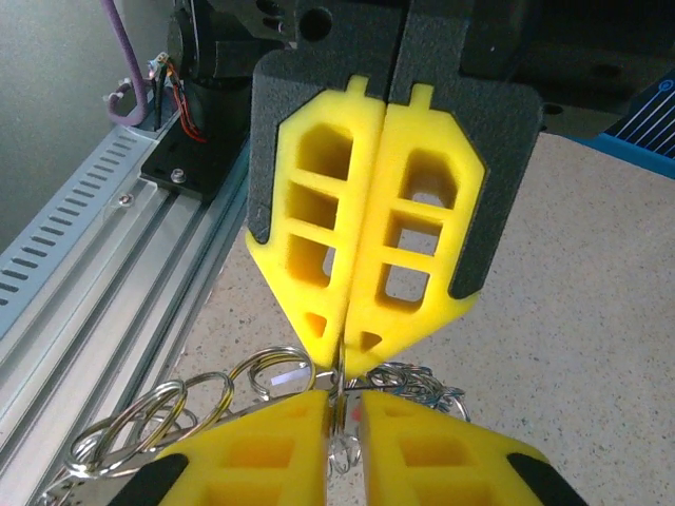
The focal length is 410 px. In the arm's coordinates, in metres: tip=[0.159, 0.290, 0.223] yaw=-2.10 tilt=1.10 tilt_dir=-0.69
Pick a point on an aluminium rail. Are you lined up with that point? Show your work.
Aluminium rail: pixel (94, 264)
Going straight down, the gripper lands at: (249, 499)
Error right in the picture ≈ -0.140 m
Error up in the picture ≈ 0.158 m
Picture right, in the arm's axes = (cos(yaw), sin(yaw)) = (cos(-2.10), sin(-2.10)) = (-0.505, -0.863)
Picture up, in the arm's axes = (-sin(yaw), cos(yaw)) = (0.863, -0.505)
Move = error right * picture right + error up * picture up = -0.140 * (-0.505, -0.863) + 0.158 * (0.863, -0.505) = (0.207, 0.041) m
New position = tip + move = (0.159, 0.290) + (0.207, 0.041) = (0.366, 0.331) m
Length of the move = sqrt(0.207^2 + 0.041^2) = 0.211 m
Lined up (within 0.02 m)? 0.211 >= 0.02, so no
